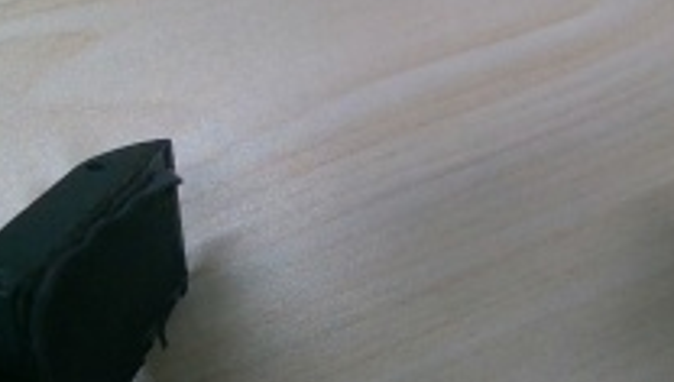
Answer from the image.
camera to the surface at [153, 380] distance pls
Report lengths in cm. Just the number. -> 10.6
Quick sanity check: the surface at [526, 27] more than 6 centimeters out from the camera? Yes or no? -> Yes
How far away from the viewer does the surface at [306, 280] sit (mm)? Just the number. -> 109
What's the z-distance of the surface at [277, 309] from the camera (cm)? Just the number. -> 10.8
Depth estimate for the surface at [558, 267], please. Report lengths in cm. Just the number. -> 10.6
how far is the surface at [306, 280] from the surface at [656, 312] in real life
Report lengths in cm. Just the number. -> 5.3
